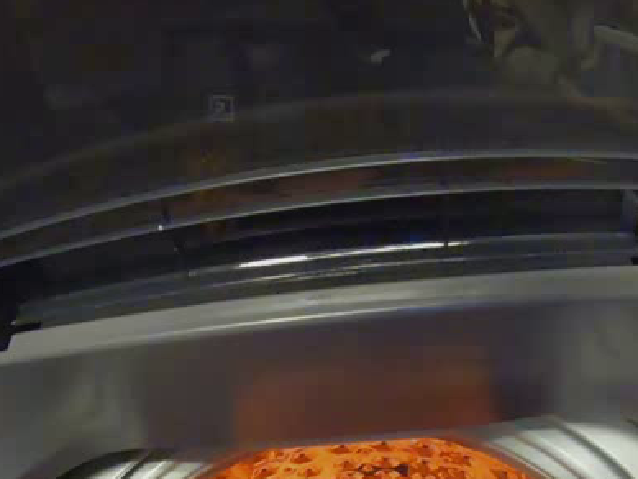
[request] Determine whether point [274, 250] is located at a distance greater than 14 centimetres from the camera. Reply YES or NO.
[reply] YES
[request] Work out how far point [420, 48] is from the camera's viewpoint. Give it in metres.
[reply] 0.166 metres
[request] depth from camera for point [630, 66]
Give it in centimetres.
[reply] 16.2 centimetres
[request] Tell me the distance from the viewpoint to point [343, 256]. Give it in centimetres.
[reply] 19.9 centimetres
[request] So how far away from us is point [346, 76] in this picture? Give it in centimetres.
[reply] 17.2 centimetres
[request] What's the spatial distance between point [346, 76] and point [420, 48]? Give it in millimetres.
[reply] 27 millimetres
